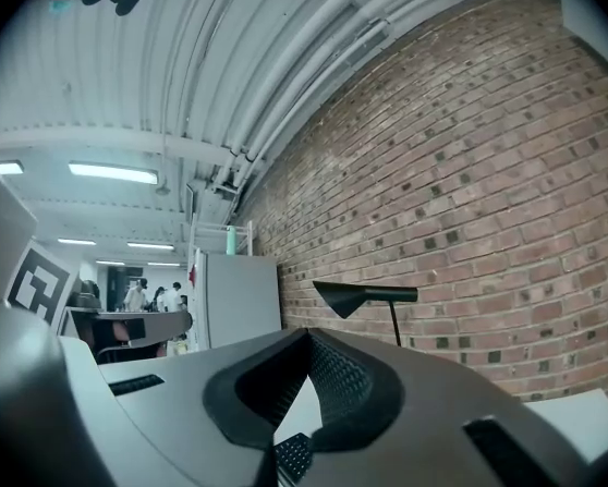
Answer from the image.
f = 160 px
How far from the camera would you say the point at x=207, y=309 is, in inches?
32.9 in
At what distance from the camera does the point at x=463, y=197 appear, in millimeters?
400 mm
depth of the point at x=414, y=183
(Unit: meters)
0.541 m
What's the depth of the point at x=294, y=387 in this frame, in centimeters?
8.3 cm
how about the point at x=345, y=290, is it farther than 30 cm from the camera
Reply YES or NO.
YES
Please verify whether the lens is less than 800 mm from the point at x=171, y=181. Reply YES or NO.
NO
